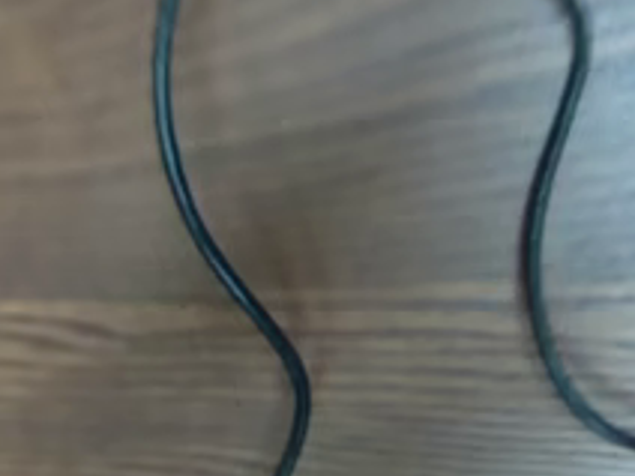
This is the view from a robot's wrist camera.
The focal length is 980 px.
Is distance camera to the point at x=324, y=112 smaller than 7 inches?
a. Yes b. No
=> b
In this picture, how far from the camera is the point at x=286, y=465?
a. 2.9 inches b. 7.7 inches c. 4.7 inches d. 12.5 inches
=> d
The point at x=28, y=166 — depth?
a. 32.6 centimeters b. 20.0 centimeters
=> a
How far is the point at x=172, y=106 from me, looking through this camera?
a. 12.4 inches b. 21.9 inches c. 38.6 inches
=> a
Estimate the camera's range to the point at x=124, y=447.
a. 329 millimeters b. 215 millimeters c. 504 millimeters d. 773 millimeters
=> a
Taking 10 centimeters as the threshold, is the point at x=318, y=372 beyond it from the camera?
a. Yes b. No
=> a
